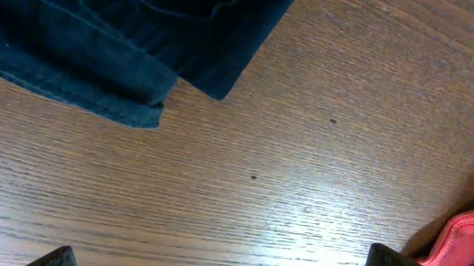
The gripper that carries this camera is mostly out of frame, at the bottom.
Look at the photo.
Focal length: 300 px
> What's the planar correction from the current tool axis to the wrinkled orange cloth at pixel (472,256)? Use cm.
right 18.6 cm; down 9.2 cm
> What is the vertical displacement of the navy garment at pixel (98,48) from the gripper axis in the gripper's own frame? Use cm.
up 6.1 cm
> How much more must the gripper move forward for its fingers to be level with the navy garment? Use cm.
around 3.5 cm
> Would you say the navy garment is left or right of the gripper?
left
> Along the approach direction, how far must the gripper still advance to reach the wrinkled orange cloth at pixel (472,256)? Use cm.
around 9.5 cm
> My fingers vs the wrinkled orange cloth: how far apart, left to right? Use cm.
right 18.6 cm
